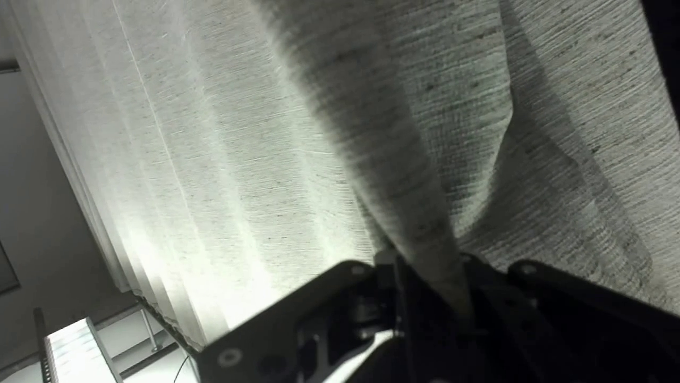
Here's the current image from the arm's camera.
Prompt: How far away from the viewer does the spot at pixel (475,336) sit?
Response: 9.6 cm

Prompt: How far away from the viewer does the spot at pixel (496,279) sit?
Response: 11.7 cm

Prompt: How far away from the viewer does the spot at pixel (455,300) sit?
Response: 11.4 cm

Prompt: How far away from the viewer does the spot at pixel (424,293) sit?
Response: 10.3 cm

